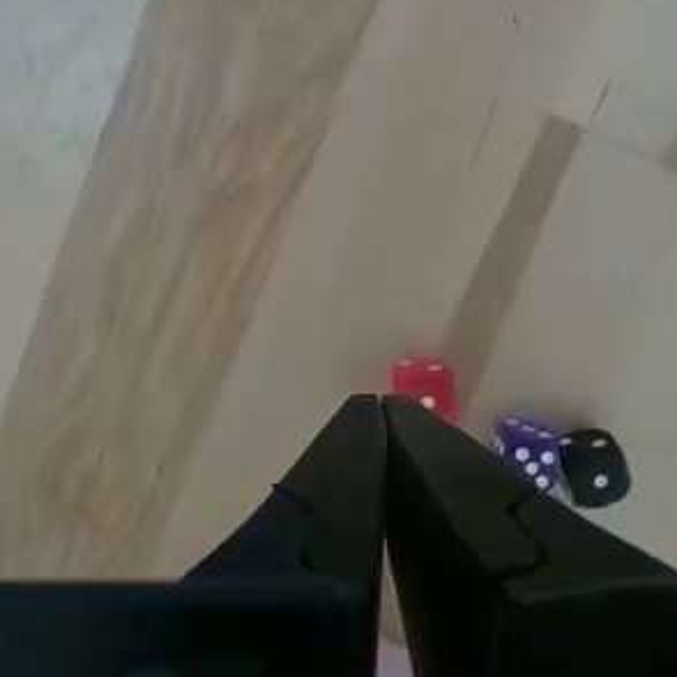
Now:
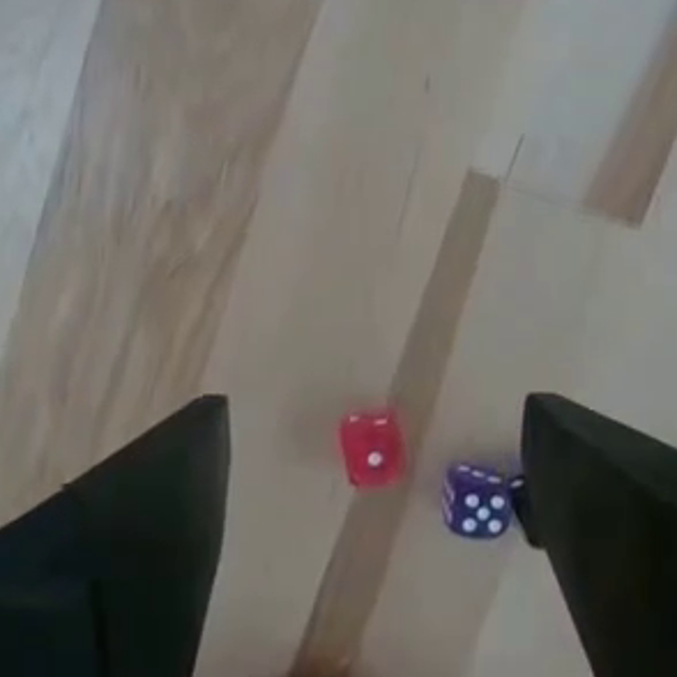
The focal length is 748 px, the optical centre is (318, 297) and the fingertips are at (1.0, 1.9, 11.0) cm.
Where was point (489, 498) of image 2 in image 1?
[539, 453]
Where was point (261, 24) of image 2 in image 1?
out of view
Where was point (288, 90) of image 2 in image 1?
[369, 16]
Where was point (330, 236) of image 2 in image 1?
[399, 171]
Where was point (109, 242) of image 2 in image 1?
[170, 162]
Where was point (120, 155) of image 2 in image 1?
[190, 71]
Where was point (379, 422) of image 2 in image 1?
[433, 368]
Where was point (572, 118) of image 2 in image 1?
[662, 68]
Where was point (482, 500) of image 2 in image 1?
[532, 455]
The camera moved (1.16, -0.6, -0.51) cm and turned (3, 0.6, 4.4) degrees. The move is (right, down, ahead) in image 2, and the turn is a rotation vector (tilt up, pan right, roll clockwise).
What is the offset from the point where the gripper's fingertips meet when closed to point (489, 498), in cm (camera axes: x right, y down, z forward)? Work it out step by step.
Match in image 1: (539, 453)
Lens distortion: small
With the camera's turn undone = (539, 453) rotated by (-3, -0.6, -4.4) degrees = (546, 476)
Disparity in x = 546 - 489 = 57 px
Pixels from centre = 546 - 318 = 228 px
Depth = (focal length · move right - pixels from centre · move ahead) / disparity = (748 · 1.16 - 228 · (-0.51)) / 57 = (867.68 - (-116.28)) / 57 = 983.96 / 57 = 17.3 cm
Right of the camera = (x - centre x) · depth / focal length = (489 - 318) · 17.3 / 748 = 4.0 cm
Down from the camera = (y - centre y) · depth / focal length = (498 - 297) · 17.3 / 748 = 4.6 cm
Offset = (right, down, depth) - fingertips = (4.0, 4.6, 17.3) - (1.0, 1.9, 11.0) = (3.0, 2.7, 6.3) cm
Between the fingers? no
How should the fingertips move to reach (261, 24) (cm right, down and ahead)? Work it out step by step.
Match in image 1: out of view, so can't triangulate
Depth ≈ 16.5 cm
Right of the camera = (x - centre x) · depth / focal length = (261 - 318) · 16.5 / 748 = -1.3 cm
Down from the camera = (y - centre y) · depth / focal length = (24 - 297) · 16.5 / 748 = -6.0 cm
Offset = (right, down, depth) - fingertips = (-1.3, -6.0, 16.5) - (1.0, 1.9, 11.0) = (-2.3, -7.9, 5.5) cm
Between the fingers? no
